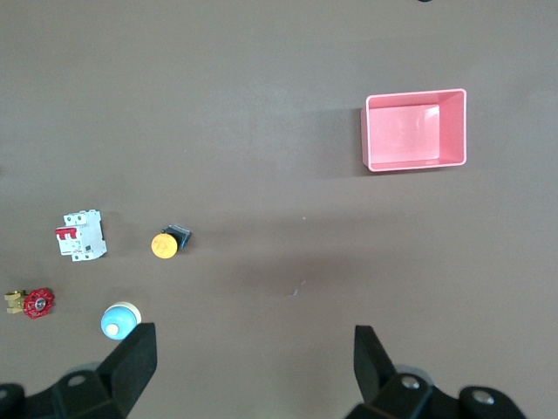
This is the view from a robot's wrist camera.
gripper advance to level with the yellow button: 0.348 m.
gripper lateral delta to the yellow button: 0.165 m left.
